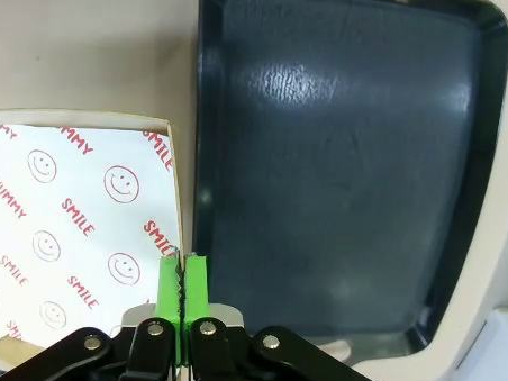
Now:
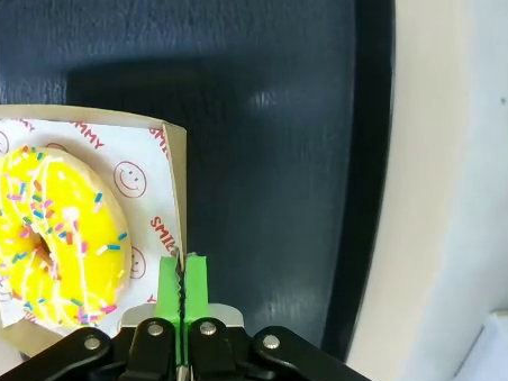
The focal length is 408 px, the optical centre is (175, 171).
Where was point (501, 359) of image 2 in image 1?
[503, 351]
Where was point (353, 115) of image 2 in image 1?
[472, 120]
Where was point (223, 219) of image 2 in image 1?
[383, 190]
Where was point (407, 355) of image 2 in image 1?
[477, 308]
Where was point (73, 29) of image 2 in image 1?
[298, 31]
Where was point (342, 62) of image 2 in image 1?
[469, 82]
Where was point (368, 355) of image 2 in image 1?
[453, 306]
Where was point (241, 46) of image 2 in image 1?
[413, 64]
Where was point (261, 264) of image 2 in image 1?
[401, 227]
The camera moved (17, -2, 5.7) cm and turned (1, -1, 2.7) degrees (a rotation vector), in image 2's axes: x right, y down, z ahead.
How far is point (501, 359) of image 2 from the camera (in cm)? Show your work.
Same point in image 1: (503, 351)
Lens distortion: too large to triangulate
Depth ≈ 114.6 cm
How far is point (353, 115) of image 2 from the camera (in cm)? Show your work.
Same point in image 1: (472, 120)
Lens distortion: too large to triangulate
Depth ≈ 25.7 cm
